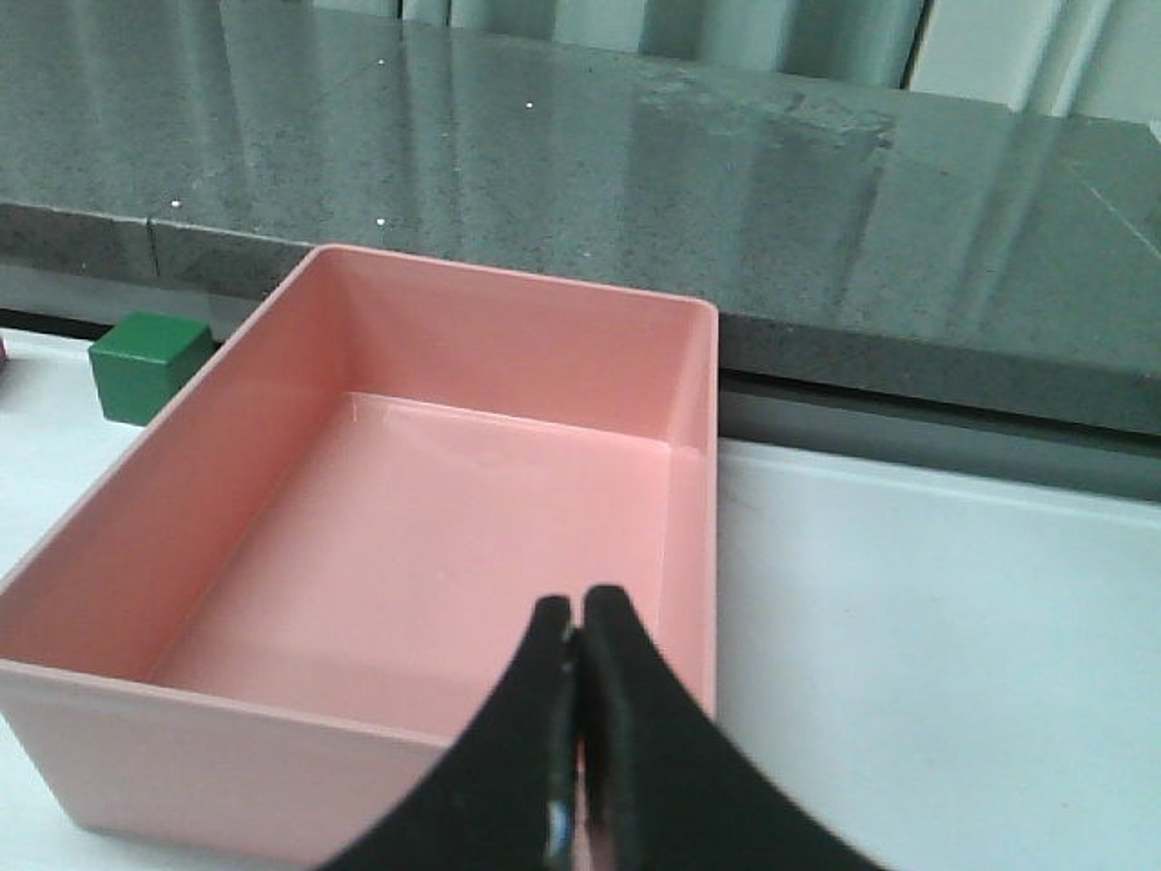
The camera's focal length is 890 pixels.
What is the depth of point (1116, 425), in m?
0.548
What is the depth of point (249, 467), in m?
0.460
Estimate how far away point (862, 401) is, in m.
0.575
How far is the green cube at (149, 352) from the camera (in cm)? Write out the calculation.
Physical size ≈ 6.7 cm
Endpoints: (101, 401), (183, 319)
Size in the image = √((183 - 101)² + (401 - 319)²) = 116 px
Depth = focal length × physical size / size in the image = 890 × 6.7 / 116 = 51.4 cm
